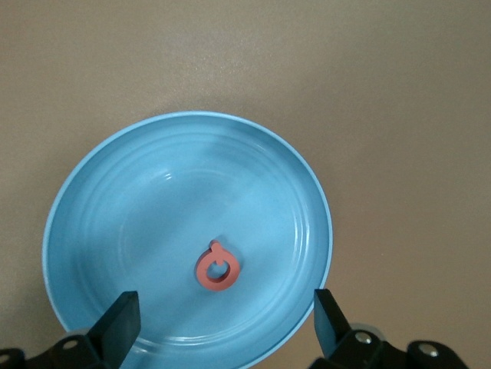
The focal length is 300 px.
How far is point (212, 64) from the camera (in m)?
0.21
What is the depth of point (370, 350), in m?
0.10
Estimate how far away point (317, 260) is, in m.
0.23
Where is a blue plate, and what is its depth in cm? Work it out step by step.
Position in the image: (179, 181)
Opposite edges: (44, 240), (331, 240)
Size in pixels = 331 − 44 = 287 px
Actual size ≈ 19.4 cm
Depth = focal length × actual size / size in pixels = 300 × 19.4 / 287 = 20.3 cm
